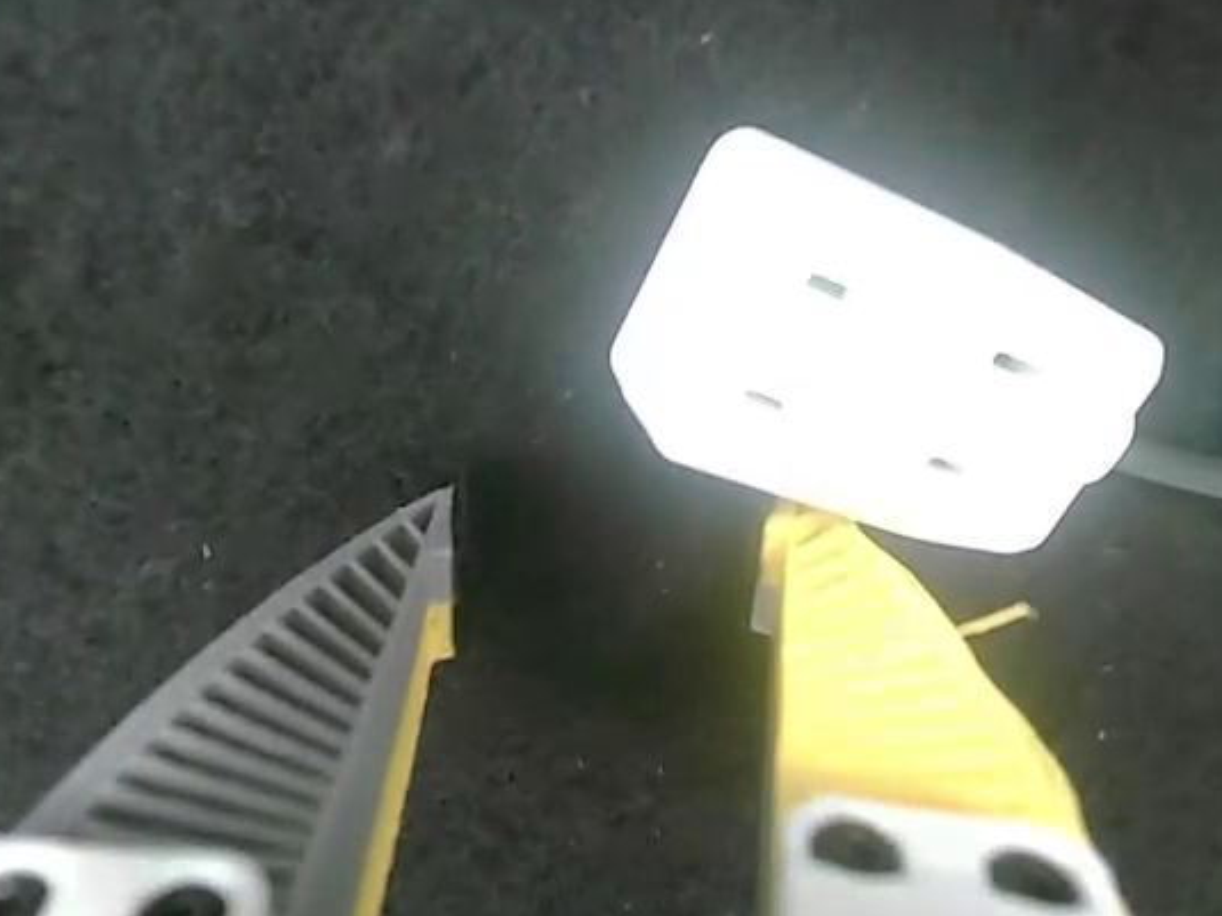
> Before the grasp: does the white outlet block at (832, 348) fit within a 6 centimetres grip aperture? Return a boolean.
True
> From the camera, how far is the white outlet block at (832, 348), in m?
0.091 metres
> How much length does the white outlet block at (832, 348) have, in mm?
49 millimetres
